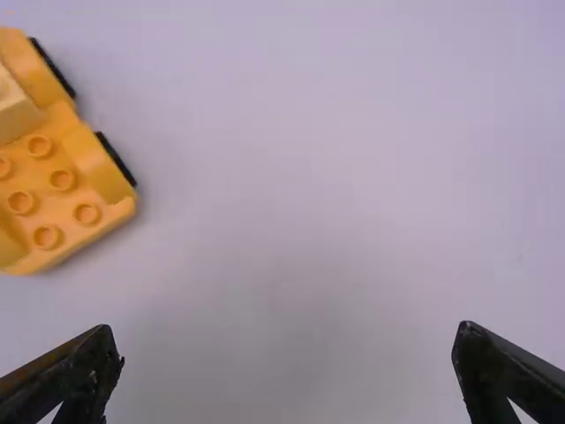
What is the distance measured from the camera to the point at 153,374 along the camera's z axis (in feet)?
0.48

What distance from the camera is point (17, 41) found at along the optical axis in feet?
0.42

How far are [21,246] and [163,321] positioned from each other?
0.06m

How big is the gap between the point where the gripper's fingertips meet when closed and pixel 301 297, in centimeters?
7.0

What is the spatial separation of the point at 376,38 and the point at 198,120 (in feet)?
0.38

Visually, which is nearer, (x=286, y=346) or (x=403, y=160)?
(x=286, y=346)

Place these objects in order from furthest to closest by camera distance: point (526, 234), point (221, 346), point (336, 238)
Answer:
point (526, 234), point (336, 238), point (221, 346)

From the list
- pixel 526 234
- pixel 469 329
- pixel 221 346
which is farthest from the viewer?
pixel 526 234

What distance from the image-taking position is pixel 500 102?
21.1 cm

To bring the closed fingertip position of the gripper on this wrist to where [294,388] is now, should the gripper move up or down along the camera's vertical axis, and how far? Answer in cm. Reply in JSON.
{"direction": "down", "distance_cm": 4.3}

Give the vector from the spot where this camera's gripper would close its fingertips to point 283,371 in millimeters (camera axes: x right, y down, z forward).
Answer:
(-1, 36, 62)

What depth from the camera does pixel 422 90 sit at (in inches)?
7.90

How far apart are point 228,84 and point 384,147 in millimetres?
89

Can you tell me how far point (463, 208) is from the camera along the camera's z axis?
192 millimetres

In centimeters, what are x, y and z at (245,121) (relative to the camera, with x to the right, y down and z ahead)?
(-1.9, -4.8, 17.5)

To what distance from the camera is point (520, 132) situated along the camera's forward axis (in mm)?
210

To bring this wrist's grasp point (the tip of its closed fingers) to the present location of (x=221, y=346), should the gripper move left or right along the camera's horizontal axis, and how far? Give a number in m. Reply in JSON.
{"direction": "left", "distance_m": 0.028}

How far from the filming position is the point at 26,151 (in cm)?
12.7

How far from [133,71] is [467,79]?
0.19m

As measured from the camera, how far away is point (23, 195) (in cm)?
12.7

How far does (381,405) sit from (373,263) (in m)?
0.07

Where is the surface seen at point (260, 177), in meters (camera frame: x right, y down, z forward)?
(-0.011, -0.019, 0.171)

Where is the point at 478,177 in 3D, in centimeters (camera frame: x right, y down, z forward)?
(11.2, -2.2, 19.8)

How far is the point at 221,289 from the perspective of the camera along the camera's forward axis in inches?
6.19

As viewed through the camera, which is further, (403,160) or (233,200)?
(403,160)

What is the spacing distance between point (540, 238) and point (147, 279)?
0.21 meters

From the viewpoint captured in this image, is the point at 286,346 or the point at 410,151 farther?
the point at 410,151
